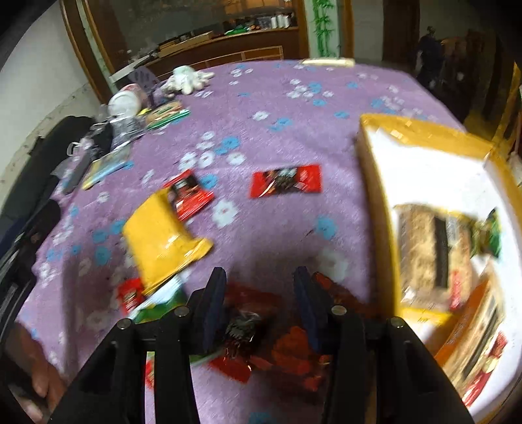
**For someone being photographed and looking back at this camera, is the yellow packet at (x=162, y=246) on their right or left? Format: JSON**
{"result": "right"}

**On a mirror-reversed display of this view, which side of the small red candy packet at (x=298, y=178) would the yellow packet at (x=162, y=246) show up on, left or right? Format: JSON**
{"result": "right"}

